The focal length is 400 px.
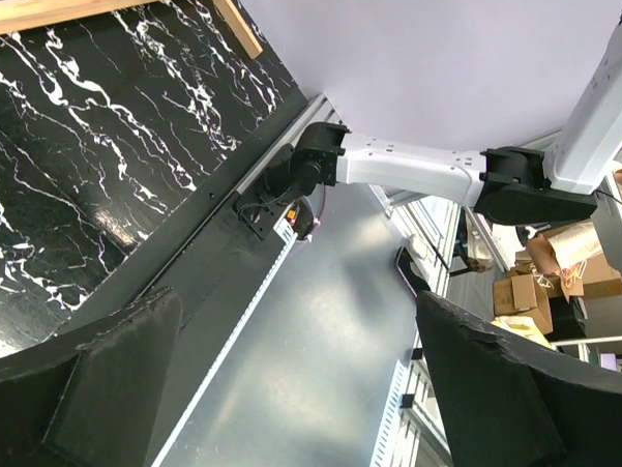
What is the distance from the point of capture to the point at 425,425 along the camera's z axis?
771mm

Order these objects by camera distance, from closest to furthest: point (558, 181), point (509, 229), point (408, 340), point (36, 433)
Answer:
point (36, 433) → point (558, 181) → point (408, 340) → point (509, 229)

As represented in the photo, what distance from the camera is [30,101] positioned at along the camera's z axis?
422 mm

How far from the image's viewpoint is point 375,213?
89.2 cm

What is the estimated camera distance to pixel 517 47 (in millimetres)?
677

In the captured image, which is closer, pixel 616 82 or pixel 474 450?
pixel 474 450

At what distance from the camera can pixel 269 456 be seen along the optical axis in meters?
0.517

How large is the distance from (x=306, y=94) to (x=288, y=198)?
14.00 inches

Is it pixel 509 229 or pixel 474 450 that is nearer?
pixel 474 450

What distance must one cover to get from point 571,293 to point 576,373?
14.185 feet

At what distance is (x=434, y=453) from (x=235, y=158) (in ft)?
2.257

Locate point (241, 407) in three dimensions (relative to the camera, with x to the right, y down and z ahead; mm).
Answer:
(-88, 221, 507)

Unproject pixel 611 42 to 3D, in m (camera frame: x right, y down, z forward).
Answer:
(0.298, -0.189, 0.405)

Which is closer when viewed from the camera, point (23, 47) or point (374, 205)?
point (23, 47)

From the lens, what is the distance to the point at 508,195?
0.505 m

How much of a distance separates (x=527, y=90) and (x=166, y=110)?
61.0 cm

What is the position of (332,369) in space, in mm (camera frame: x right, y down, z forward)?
(35, 220, 653)

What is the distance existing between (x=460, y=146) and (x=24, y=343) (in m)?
0.786

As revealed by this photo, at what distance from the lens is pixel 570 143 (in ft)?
1.508

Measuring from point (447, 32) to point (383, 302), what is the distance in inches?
20.08

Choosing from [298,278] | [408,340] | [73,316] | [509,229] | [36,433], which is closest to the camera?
[36,433]

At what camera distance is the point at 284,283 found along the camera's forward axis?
0.624 meters

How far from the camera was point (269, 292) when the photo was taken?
59.7cm
